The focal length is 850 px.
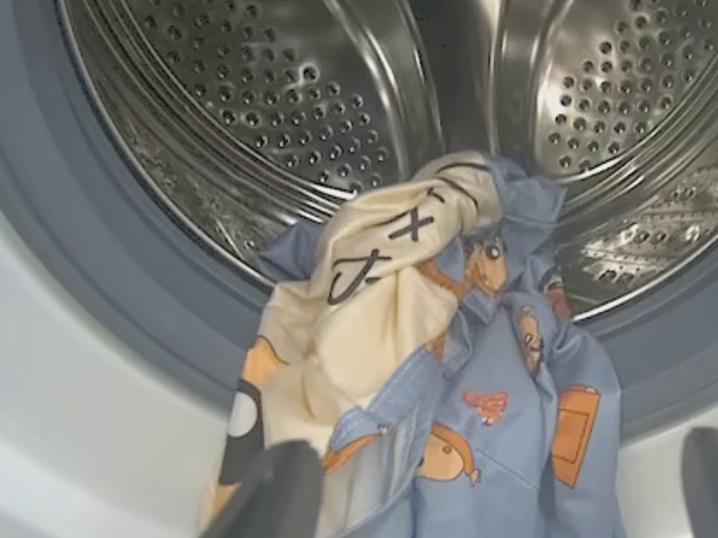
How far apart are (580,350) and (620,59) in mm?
352

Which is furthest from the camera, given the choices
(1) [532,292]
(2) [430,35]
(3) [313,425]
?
(2) [430,35]

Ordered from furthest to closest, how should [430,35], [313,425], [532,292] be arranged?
1. [430,35]
2. [532,292]
3. [313,425]

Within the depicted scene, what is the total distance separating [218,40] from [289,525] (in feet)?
1.97

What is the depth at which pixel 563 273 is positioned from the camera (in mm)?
451

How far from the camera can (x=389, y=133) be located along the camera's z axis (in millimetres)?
670

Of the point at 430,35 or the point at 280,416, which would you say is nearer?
the point at 280,416

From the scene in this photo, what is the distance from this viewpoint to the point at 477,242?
0.41 metres

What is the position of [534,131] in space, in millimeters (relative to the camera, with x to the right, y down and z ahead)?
(136, -106, 653)

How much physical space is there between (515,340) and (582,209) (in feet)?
1.06

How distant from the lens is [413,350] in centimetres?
31.6

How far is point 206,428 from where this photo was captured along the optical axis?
1.115 feet

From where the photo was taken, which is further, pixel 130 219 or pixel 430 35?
pixel 430 35

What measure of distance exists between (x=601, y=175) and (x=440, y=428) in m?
0.40

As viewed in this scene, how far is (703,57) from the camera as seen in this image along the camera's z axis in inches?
24.29

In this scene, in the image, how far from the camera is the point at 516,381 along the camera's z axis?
1.105ft

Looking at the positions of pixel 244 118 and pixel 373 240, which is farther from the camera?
pixel 244 118

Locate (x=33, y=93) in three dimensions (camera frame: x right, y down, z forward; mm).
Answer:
(-95, -51, 280)

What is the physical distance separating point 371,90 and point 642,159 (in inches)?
8.46

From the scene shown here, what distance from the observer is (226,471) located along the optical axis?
12.65 inches

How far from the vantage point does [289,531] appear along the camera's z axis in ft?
0.29

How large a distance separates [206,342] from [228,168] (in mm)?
376

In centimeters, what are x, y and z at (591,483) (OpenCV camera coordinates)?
(9.2, 8.6, 32.3)
